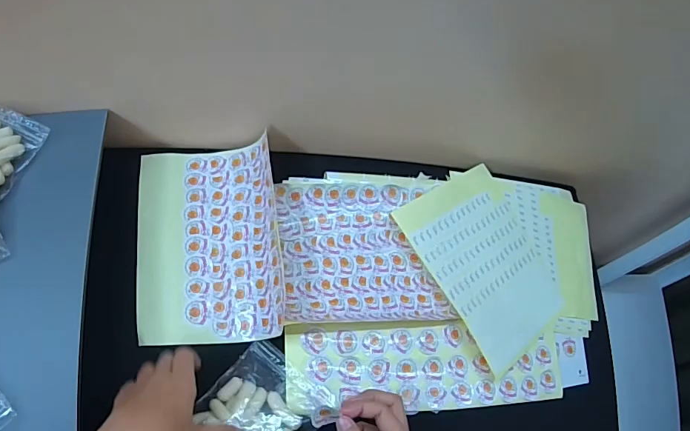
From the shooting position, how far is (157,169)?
462 mm

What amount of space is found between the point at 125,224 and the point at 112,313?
0.096m

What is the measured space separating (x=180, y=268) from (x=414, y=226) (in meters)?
0.246

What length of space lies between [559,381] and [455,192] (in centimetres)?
25.6

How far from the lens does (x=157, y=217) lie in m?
0.434

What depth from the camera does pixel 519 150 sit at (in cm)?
62.6

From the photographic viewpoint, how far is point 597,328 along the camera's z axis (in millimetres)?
536

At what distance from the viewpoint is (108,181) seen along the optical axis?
1.298 ft

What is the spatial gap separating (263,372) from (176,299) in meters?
0.107

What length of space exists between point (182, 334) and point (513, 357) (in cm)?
35.4

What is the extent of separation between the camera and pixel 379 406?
34.6cm

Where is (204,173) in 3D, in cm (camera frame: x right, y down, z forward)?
(-14.9, -4.7, 47.5)

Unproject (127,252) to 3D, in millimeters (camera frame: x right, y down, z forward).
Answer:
(-206, 33, 401)

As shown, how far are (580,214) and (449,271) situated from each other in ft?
0.863

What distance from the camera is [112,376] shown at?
33.3 centimetres

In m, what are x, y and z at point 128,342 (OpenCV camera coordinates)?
(-0.195, 0.114, 0.369)

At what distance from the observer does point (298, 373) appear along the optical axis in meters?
0.404

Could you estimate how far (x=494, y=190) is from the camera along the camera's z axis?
1.808ft
